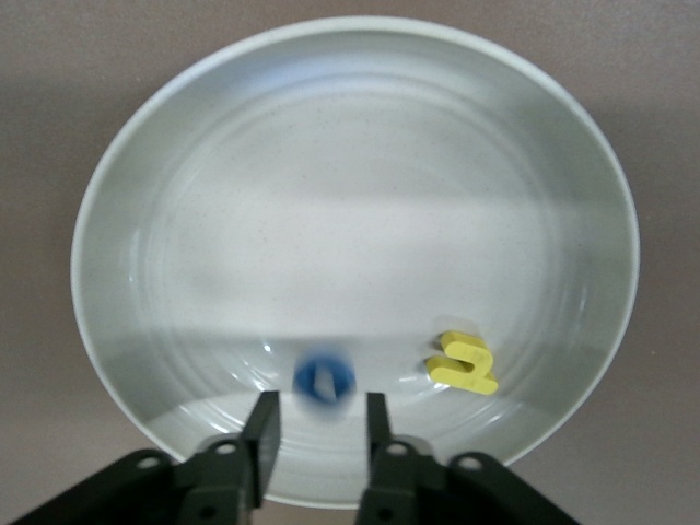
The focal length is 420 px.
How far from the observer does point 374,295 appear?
0.564ft

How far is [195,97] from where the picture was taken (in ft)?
0.398

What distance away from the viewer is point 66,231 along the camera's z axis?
157mm

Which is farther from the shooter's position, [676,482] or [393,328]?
[676,482]

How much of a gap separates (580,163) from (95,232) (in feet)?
0.519

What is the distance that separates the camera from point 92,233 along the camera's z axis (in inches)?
5.31

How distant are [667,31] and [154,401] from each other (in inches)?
8.99

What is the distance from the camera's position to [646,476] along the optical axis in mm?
233

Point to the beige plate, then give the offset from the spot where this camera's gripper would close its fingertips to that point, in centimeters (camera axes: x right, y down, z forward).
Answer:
[350, 196], offset (1.0, -8.4, -1.1)

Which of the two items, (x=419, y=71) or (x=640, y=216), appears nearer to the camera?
(x=419, y=71)

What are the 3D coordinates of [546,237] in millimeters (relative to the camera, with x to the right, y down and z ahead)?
(73, -10, 159)

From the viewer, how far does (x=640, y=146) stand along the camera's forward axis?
153 millimetres

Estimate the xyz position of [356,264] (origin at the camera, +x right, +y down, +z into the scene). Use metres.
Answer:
(0.001, 0.000, 0.165)

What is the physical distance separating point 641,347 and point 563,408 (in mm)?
54

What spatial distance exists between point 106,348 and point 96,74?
0.094 m

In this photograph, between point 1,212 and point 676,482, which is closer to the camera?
point 1,212

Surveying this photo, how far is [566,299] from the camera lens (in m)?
0.167

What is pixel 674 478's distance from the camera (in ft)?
0.771
